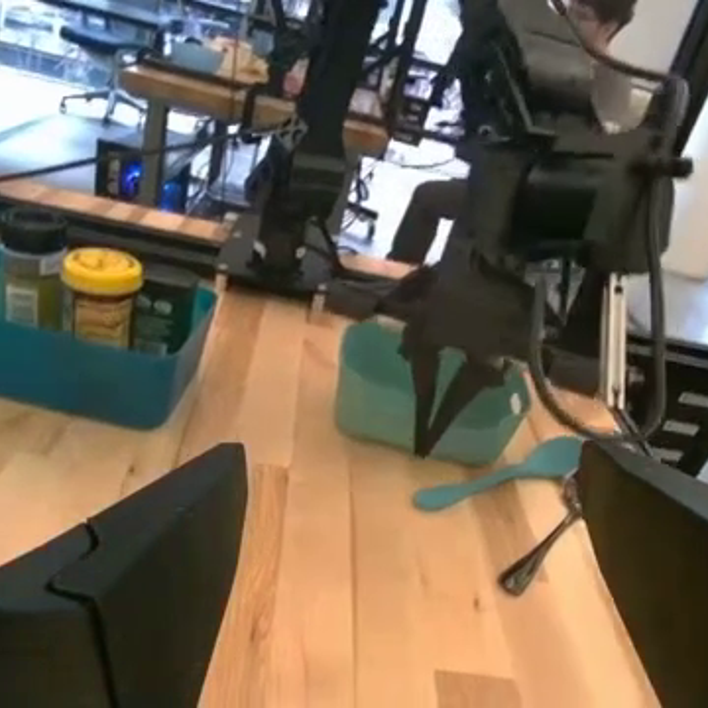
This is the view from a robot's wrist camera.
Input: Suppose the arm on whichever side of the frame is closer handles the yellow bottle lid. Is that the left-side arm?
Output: yes
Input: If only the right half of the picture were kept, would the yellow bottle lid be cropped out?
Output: yes
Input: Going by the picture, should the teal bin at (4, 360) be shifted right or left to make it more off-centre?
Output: left
